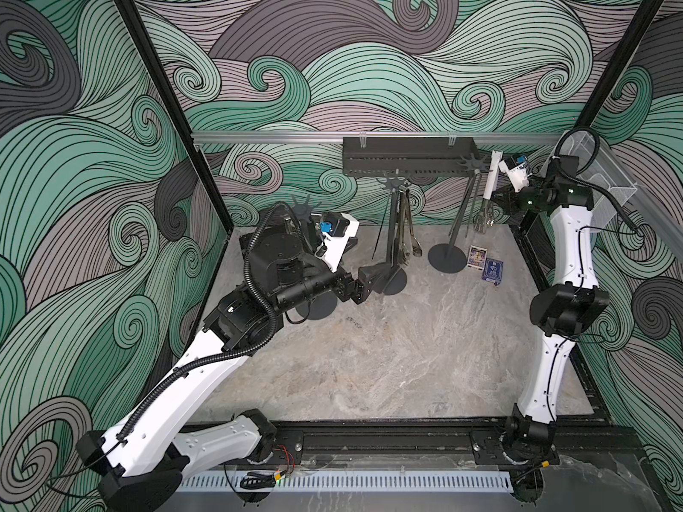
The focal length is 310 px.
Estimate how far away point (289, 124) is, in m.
0.941
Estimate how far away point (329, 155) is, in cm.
103.0
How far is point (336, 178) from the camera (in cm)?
112.4
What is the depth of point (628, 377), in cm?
79.8
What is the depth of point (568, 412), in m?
0.804
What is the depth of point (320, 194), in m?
1.170
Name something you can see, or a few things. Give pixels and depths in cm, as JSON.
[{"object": "slim silver tweezer tongs", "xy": [486, 213], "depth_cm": 87.7}, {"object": "black tipped locking tongs", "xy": [404, 195], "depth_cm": 75.2}, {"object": "blue playing card box", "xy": [492, 271], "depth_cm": 107.7}, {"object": "black base rail", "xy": [508, 435], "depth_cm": 67.6}]
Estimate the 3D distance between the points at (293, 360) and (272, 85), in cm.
78.5
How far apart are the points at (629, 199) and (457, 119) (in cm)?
49.5
